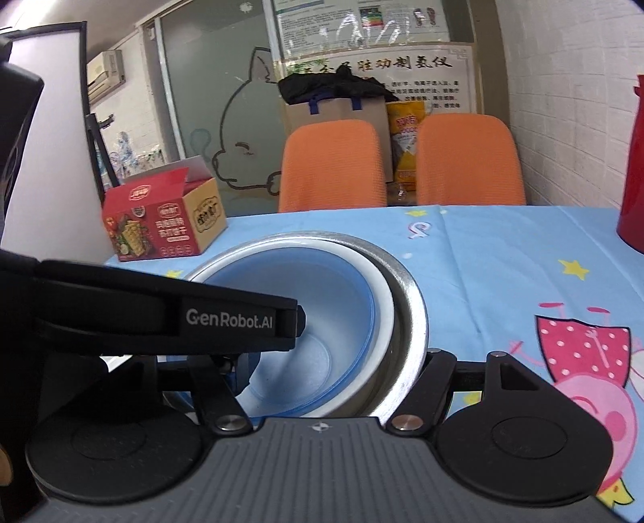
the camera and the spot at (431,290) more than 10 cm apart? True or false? true
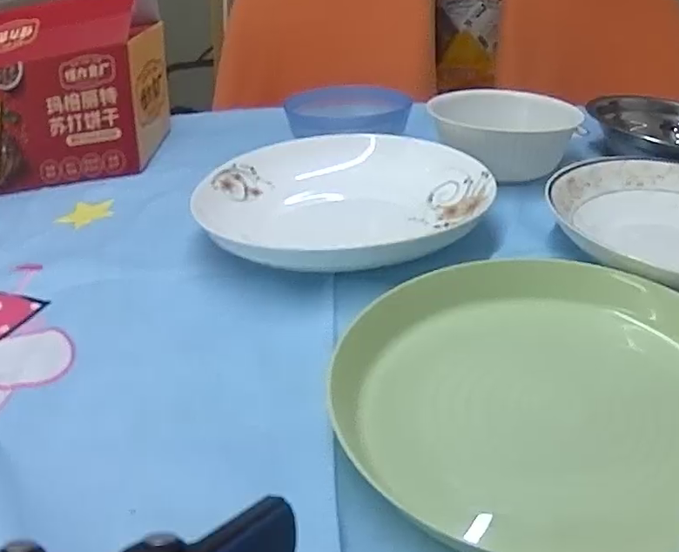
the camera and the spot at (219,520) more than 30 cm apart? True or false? false
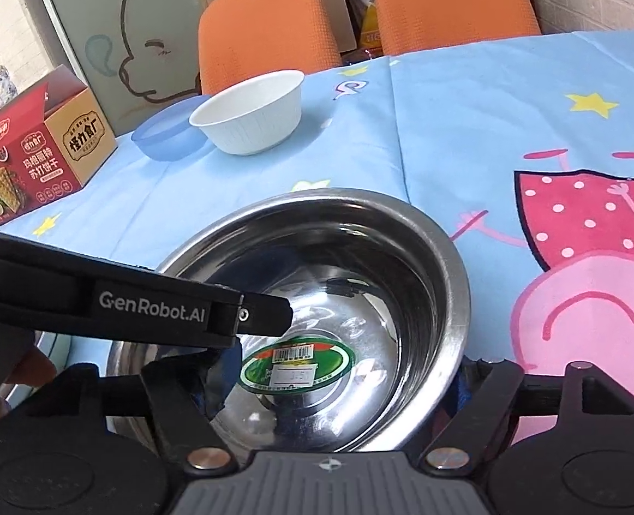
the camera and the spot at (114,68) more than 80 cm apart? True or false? true
